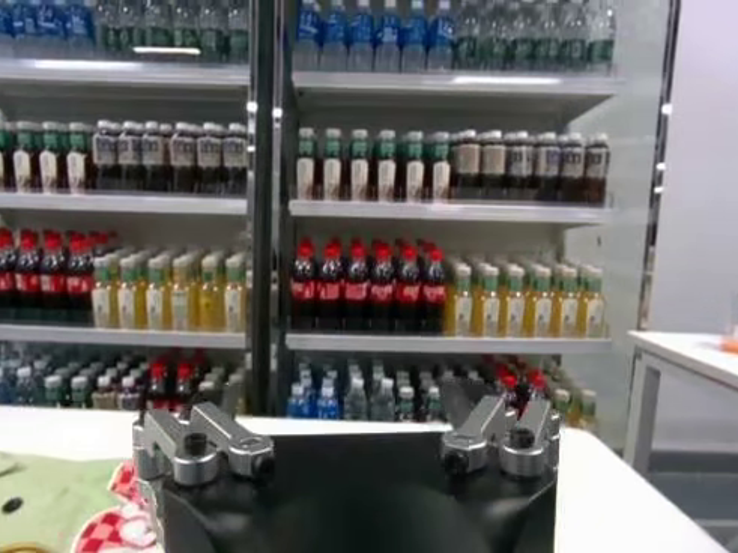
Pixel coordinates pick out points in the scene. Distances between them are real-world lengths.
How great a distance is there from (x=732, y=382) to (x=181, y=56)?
1478mm

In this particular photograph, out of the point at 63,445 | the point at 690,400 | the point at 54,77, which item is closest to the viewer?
the point at 63,445

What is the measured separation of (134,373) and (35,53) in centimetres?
93.4

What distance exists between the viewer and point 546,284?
54.51 inches

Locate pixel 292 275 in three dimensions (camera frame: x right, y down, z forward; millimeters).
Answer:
(-211, -2, 1345)

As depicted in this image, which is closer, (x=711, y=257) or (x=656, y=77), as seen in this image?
(x=656, y=77)

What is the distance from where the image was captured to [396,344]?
1332 millimetres

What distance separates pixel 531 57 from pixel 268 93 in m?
0.74

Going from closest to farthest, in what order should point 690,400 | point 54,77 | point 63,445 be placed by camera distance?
1. point 63,445
2. point 54,77
3. point 690,400

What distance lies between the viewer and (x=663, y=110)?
1264 mm

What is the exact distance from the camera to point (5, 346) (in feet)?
5.17

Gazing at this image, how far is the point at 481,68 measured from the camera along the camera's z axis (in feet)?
4.66

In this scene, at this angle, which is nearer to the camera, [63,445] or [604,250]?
[63,445]

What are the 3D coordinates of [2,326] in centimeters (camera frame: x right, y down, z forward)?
(-99.6, 13.6, 126.7)

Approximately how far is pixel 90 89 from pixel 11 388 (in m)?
0.88

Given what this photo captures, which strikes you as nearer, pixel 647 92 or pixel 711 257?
pixel 647 92

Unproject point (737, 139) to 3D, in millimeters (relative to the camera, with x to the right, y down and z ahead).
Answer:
(1459, -546, 2098)

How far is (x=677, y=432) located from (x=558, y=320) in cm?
113.1

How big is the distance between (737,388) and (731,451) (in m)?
1.51

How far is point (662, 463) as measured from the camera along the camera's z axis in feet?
6.90

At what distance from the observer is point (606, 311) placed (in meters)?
1.41

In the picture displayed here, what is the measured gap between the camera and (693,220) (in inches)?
82.46

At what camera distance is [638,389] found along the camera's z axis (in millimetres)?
1226
